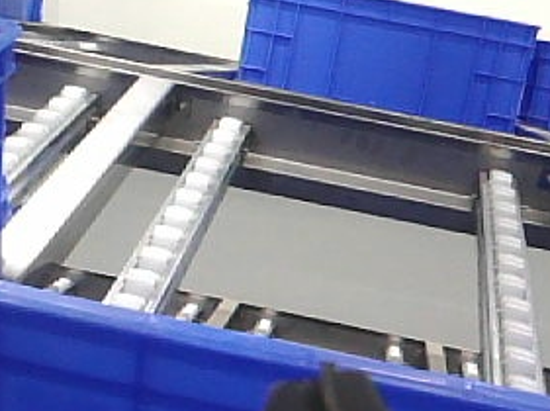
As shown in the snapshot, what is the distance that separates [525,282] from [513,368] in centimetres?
14.7

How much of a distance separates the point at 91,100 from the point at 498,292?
1.624 feet

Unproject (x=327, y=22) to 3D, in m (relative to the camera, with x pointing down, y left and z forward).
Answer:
(-0.269, -0.078, 1.407)

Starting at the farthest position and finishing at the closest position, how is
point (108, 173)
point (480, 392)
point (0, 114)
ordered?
point (108, 173), point (0, 114), point (480, 392)

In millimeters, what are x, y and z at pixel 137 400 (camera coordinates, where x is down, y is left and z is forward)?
(84, 59, 422)

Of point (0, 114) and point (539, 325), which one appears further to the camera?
point (539, 325)

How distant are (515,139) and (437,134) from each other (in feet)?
0.304

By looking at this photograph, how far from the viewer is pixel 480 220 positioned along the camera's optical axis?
38.14 inches

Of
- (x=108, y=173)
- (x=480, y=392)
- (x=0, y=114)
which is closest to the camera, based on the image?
(x=480, y=392)

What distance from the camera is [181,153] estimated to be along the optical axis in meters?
1.070

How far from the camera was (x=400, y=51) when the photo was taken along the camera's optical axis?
1403mm

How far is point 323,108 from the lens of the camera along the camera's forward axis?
107.1 cm

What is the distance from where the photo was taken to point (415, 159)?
1.068m

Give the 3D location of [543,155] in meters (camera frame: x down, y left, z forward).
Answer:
(-0.055, -0.293, 1.046)

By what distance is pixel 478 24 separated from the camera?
138.5cm

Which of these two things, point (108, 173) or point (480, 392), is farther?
point (108, 173)

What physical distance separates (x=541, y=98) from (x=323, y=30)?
526 mm

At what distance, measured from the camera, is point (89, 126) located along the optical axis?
1054 mm

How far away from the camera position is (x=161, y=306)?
2.418ft

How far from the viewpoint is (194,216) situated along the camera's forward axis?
2.813 ft

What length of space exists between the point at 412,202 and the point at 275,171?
15.6 centimetres

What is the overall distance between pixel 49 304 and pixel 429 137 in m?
0.708
